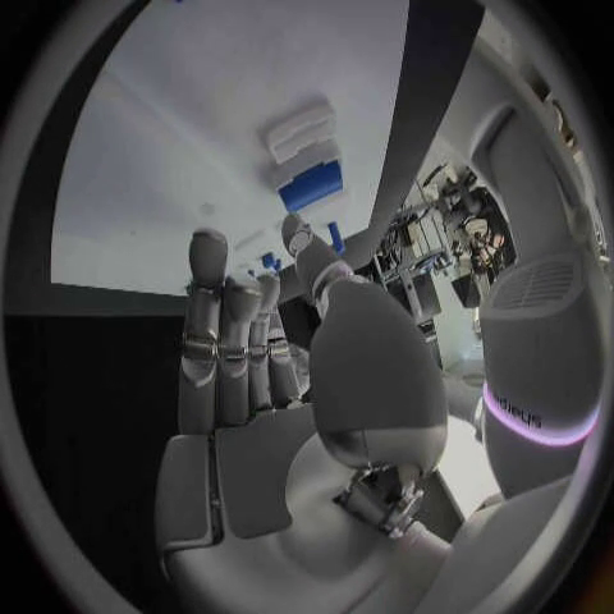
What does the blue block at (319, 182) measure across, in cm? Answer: 2.3 centimeters
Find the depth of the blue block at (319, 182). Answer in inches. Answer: 5.5 inches
